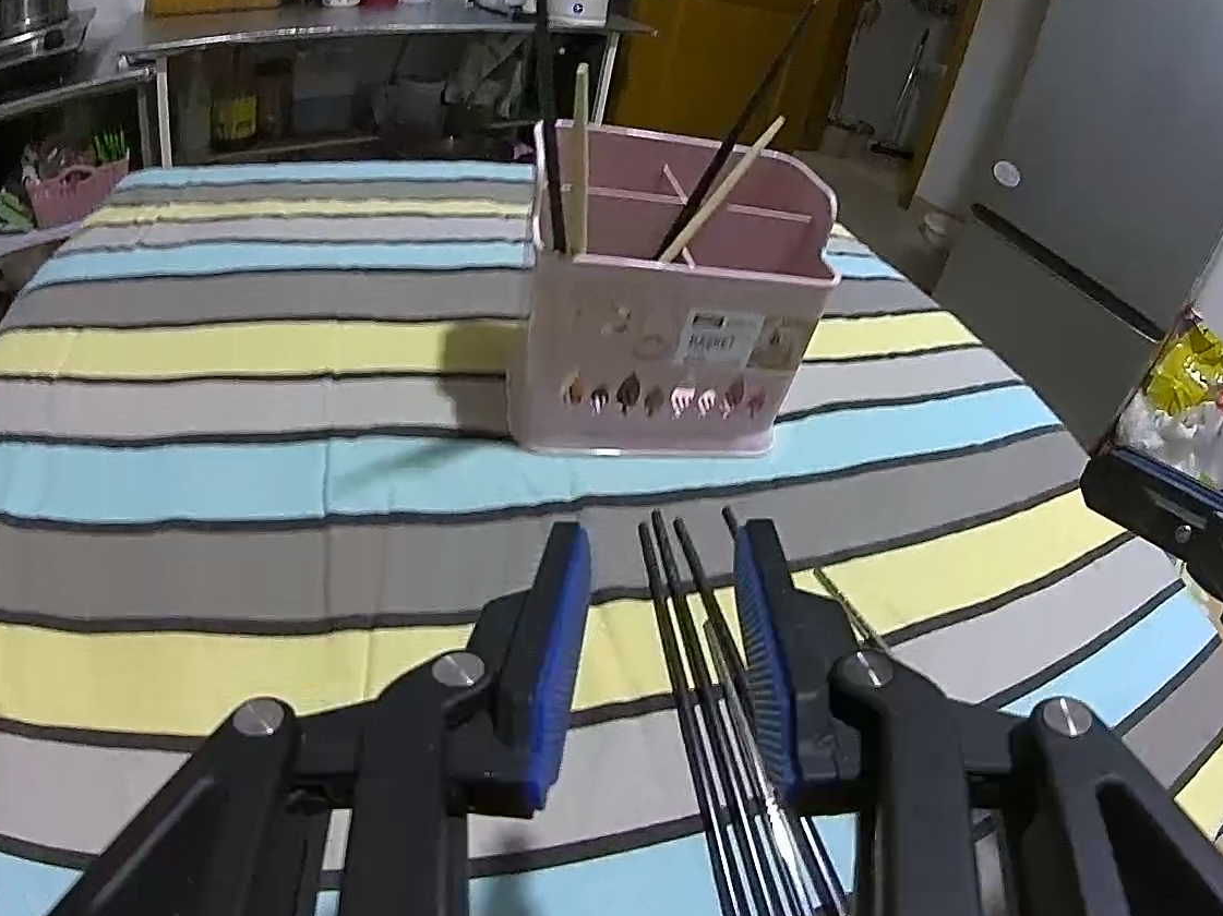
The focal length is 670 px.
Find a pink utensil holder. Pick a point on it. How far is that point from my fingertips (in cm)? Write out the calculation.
Where the fingertips would meet: at (657, 542), depth ≈ 13.1 cm
Pink utensil holder: at (669, 317), depth ≈ 30.0 cm
Forward = object depth - fingertip depth = 30.0 - 13.1 = 16.9 cm
Right of the fingertips ≈ 0.5 cm
Down from the fingertips ≈ -5.7 cm
Straight-line distance = √(forward² + right² + down²) = √(16.9² + 0.5² + (-5.7)²) = 17.8 cm
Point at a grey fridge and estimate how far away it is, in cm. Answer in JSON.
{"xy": [1127, 110], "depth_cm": 92.0}
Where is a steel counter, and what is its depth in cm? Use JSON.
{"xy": [385, 28], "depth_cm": 107.7}
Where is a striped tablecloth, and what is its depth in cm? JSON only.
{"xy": [232, 405], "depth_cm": 29.6}
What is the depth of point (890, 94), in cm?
376.4
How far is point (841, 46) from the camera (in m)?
3.210
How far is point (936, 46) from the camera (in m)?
3.584
